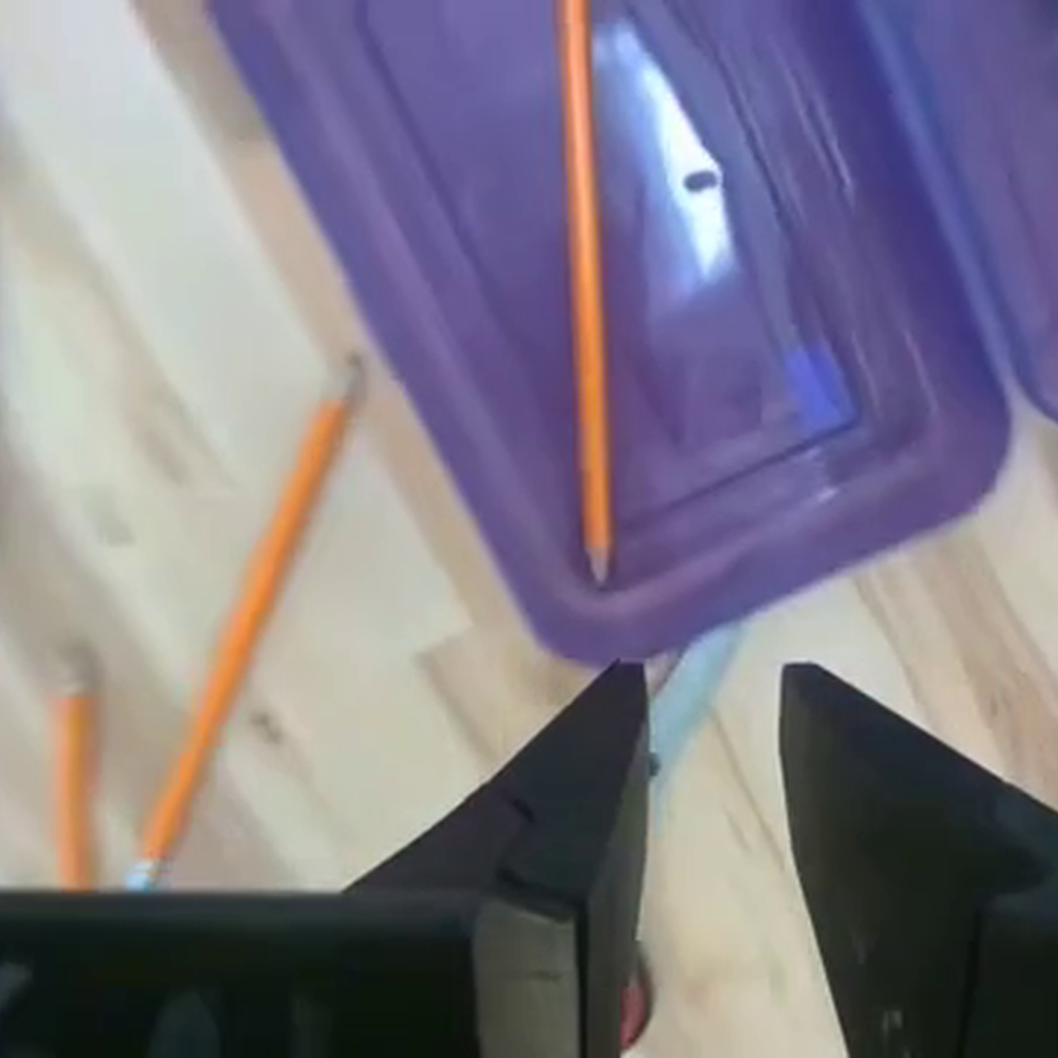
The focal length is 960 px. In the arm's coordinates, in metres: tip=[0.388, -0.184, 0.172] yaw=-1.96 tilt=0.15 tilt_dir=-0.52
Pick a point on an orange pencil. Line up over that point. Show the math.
Orange pencil: at (598, 442)
Spot straight below the gripper: (651, 476)
Error right in the picture ≈ -0.015 m
Error up in the picture ≈ 0.010 m
Picture right, in the arm's axes = (cos(yaw), sin(yaw)) = (cos(-1.96), sin(-1.96)) = (-0.379, -0.925)
Picture up, in the arm's axes = (-sin(yaw), cos(yaw)) = (0.925, -0.379)
Move = error right × picture right + error up × picture up = -0.015 × (-0.379, -0.925) + 0.010 × (0.925, -0.379) = (0.015, 0.010) m
New position = tip + move = (0.388, -0.184) + (0.015, 0.010) = (0.403, -0.174) m
Length of the move = √(0.015² + 0.010²) = 0.018 m
Lined up already (within 0.02 m)? 0.018 < 0.02, so yes
